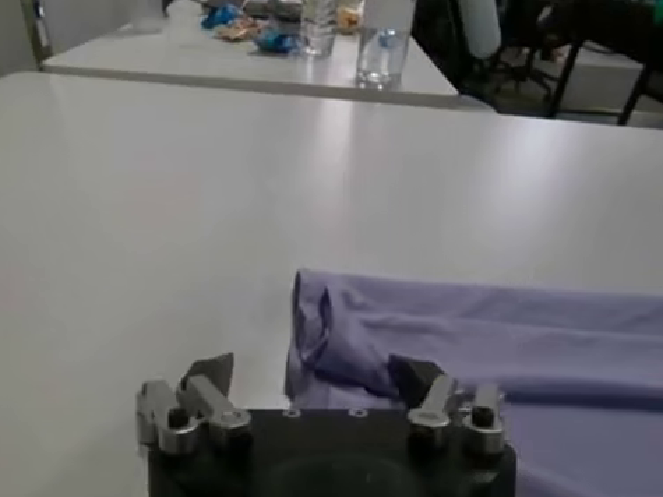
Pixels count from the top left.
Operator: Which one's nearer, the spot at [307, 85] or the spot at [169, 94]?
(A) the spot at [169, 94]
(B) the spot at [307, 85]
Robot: A
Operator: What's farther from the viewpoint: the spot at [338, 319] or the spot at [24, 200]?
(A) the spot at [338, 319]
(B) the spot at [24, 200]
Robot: B
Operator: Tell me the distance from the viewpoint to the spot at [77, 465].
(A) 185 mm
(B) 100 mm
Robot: A
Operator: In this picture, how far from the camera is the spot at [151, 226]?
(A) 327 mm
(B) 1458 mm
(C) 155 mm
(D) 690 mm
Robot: A
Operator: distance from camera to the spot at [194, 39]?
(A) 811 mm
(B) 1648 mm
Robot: A
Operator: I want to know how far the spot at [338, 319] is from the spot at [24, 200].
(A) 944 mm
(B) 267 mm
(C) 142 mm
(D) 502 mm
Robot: B
